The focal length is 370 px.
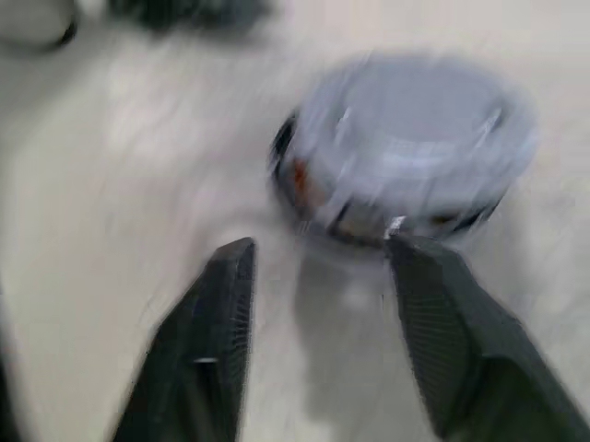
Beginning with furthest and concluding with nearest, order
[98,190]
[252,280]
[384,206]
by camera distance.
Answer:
[98,190] → [384,206] → [252,280]

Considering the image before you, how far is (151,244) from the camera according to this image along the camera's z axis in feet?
0.561

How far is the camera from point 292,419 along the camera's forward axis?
0.126 meters

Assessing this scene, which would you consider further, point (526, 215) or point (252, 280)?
point (526, 215)

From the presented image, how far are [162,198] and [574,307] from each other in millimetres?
183

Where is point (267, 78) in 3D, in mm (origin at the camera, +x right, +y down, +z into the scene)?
(-14, -88, 225)

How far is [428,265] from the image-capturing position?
3.06 inches

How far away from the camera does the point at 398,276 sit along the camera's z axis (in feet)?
0.319

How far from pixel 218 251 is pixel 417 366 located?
5.4 cm

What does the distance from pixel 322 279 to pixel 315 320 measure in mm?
17

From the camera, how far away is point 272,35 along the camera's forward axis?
0.811ft

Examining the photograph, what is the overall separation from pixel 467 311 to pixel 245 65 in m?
0.215

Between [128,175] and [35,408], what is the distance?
0.375 feet

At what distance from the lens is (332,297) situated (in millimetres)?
146

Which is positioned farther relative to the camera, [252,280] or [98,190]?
[98,190]

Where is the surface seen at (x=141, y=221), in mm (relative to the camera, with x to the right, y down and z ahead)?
(-74, 0, 179)

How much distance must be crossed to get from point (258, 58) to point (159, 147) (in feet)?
0.293

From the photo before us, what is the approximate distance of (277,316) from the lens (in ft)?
0.477

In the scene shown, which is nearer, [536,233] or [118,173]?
[536,233]

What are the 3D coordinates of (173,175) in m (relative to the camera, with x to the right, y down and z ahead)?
(-0.062, -0.024, 0.193)

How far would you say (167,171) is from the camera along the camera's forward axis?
7.67 inches

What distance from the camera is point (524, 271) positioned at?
142mm

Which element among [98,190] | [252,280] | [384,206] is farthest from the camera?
[98,190]
